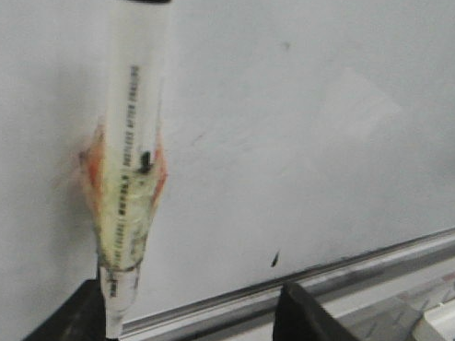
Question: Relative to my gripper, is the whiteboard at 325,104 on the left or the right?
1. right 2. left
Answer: 1. right

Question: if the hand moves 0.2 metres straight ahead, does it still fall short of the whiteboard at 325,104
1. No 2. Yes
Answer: 1. No

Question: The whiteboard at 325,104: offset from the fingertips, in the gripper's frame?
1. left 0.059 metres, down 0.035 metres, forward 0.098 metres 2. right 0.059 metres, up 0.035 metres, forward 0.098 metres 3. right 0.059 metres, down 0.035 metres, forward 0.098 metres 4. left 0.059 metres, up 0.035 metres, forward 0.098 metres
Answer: 2. right 0.059 metres, up 0.035 metres, forward 0.098 metres

